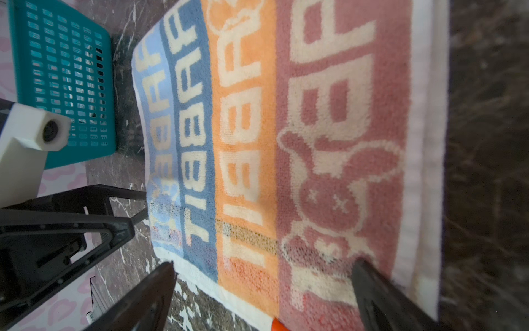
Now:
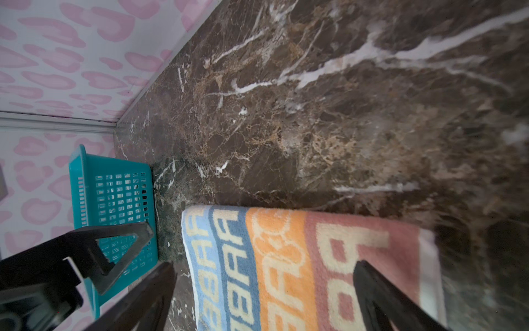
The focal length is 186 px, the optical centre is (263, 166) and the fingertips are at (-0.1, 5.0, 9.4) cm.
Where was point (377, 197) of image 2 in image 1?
out of view
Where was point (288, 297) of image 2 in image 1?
[245, 69]
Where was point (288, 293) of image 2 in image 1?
[244, 64]
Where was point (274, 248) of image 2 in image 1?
[231, 6]
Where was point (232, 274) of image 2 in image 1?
[185, 96]
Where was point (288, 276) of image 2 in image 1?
[246, 40]
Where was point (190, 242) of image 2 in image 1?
[141, 83]
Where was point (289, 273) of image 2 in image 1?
[248, 33]
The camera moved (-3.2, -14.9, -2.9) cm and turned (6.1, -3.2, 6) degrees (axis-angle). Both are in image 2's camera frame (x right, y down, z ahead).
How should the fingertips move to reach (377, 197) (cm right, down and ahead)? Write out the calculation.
Match in image 1: out of view, so can't triangulate
Depth by eye ≈ 11.8 cm
Right of the camera ≈ 7.3 cm
Down from the camera ≈ 1.8 cm
Offset = (right, down, depth) - fingertips = (7.3, 1.8, 11.8) - (-0.1, 5.0, 9.4) = (7.4, -3.2, 2.4) cm
If I closed now, would that point be between the fingertips? no
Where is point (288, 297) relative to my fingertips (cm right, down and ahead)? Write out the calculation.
Match in image 1: (245, 69)
Lens distortion: small
Without the rotation = (245, 69) rotated by (-6.1, 3.2, -6) degrees = (248, 95)
Parallax in y = 95 - 297 = -202 px
Pixels from centre = 95 - 166 = -71 px
Depth = (focal length · move down - pixels from centre · move ahead) / parallax = (186 · (-14.9) - (-71) · (-2.9)) / (-202) = (-2771.4 - 205.9) / (-202) = -2977.3 / (-202) = 14.7 cm
Right of the camera ≈ 2.0 cm
Down from the camera ≈ 9.7 cm
Offset = (right, down, depth) - fingertips = (2.0, 9.7, 14.7) - (-0.1, 5.0, 9.4) = (2.1, 4.7, 5.3) cm
If I closed now, would that point be between the fingertips? no
